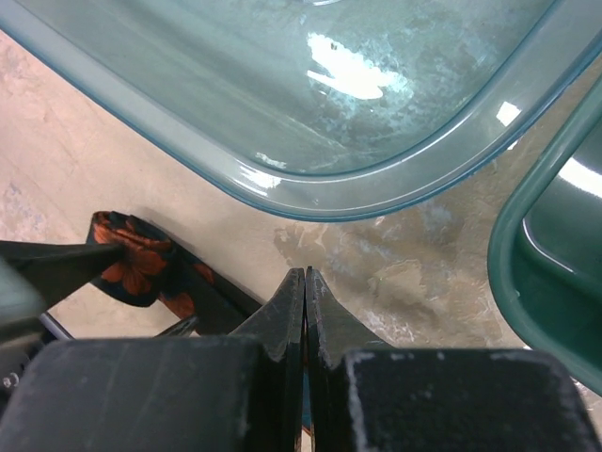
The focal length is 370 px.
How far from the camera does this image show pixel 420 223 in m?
0.181

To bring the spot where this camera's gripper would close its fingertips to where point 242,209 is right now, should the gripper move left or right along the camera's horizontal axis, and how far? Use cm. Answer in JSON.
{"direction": "left", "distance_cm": 3.8}

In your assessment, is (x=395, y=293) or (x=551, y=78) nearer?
(x=551, y=78)

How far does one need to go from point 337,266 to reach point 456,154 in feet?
0.373

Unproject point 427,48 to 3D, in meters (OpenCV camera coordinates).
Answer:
(0.054, -0.084, 0.168)

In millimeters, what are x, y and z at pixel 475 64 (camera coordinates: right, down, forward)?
(73, -73, 161)

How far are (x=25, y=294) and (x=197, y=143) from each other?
115 millimetres

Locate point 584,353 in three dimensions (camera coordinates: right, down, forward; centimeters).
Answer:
(6.8, 3.0, 9.1)

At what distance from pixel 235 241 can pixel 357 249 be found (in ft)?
0.255

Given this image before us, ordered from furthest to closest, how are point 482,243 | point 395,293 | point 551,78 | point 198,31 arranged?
1. point 198,31
2. point 395,293
3. point 482,243
4. point 551,78

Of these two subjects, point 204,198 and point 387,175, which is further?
point 204,198

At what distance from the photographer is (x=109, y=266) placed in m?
0.218

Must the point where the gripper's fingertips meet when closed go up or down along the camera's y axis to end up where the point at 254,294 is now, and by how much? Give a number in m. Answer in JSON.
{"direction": "down", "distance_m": 0.020}

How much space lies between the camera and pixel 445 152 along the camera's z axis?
3.91 inches

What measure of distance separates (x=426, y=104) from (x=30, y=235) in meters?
0.334

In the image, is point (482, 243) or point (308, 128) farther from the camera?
point (308, 128)

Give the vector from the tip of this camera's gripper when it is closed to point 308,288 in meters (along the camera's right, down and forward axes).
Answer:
(0.002, 0.000, -0.030)

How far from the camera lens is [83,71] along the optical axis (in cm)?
15.3

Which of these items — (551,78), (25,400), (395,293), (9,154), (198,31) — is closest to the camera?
(25,400)

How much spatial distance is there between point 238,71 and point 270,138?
0.146ft

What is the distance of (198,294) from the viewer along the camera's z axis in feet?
0.763

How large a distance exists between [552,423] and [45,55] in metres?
0.207

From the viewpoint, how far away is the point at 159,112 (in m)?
0.142

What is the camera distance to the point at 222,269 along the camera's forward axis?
235 mm

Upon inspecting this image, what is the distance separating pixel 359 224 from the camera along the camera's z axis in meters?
0.194

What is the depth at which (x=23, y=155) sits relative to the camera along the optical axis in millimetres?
304

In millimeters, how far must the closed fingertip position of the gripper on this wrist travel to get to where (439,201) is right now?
76
